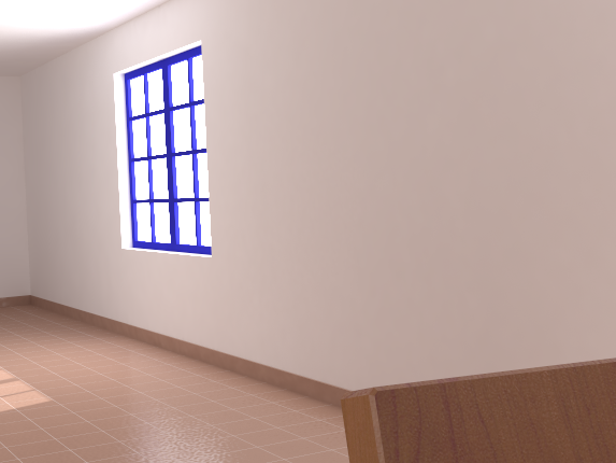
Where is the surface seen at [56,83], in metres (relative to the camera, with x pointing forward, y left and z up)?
(9.05, 2.44, 1.43)

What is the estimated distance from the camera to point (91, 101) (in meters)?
8.17

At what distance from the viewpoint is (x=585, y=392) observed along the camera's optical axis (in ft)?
1.62

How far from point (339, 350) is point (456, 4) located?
191 cm

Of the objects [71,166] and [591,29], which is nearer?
[591,29]

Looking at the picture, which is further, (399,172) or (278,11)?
(278,11)

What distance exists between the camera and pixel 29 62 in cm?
922

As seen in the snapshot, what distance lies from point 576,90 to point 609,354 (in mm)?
947

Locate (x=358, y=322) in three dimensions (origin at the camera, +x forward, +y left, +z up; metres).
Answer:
(4.83, -0.25, -0.45)

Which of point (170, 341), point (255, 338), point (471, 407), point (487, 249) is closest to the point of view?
point (471, 407)

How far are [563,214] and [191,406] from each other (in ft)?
7.89

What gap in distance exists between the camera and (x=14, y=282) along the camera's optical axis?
10.2m

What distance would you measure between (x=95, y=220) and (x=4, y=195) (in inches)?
93.4

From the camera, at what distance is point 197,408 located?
508cm

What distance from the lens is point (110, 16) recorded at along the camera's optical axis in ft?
23.1

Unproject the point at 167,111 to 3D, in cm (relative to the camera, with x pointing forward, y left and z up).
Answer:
(699, 104, 89)

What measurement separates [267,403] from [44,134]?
5.34m

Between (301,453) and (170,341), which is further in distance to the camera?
(170,341)

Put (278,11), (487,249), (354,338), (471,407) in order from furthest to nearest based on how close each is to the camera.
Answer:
(278,11), (354,338), (487,249), (471,407)

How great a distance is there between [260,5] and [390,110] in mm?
1410

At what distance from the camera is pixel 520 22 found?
372cm

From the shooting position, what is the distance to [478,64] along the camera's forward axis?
155 inches

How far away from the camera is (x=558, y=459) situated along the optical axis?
18.8 inches
